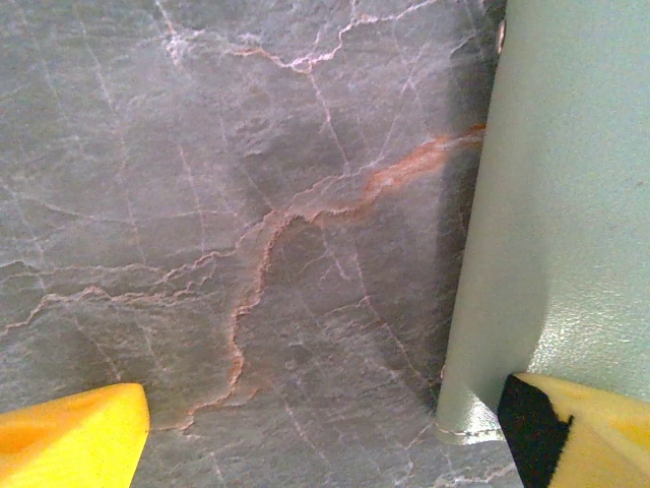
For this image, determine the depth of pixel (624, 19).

79 mm

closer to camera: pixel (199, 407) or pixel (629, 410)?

pixel (629, 410)

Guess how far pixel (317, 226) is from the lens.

90 mm

